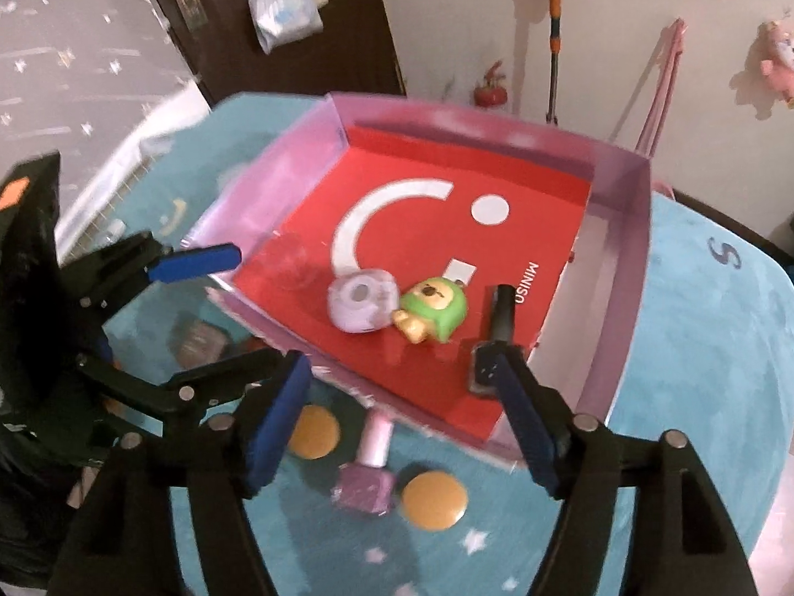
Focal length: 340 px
What's the minimum gripper opening that fits around the green figurine @ <432, 310> (millimeters)?

47

Find the depth of the green figurine @ <432, 310>. (Unit: millimeters)

204

In this picture, how far from the camera is the pink box @ <579, 357> (millimeters)?

199

